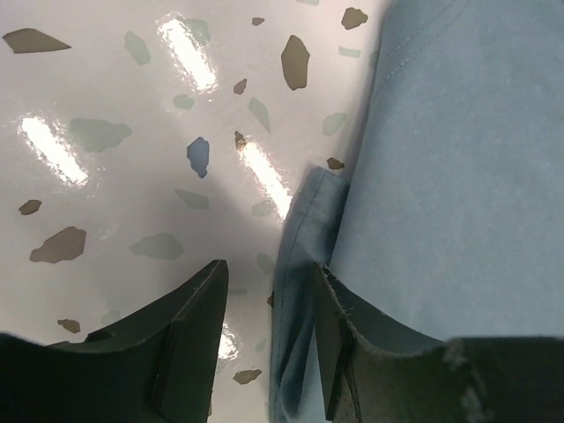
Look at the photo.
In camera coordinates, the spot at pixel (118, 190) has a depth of 132 mm.
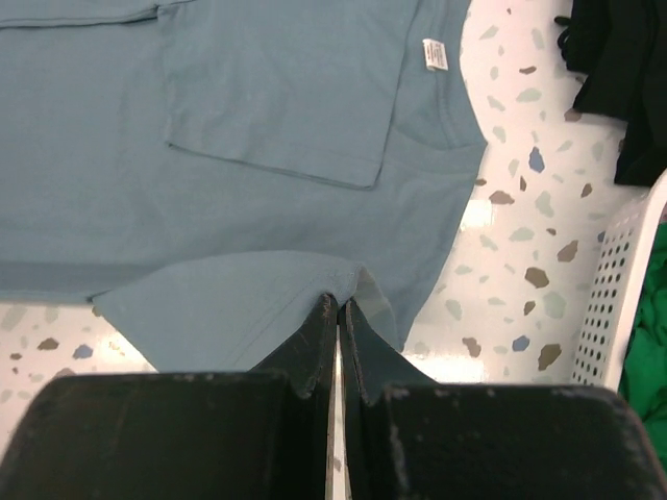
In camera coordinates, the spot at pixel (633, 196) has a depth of 342 mm.
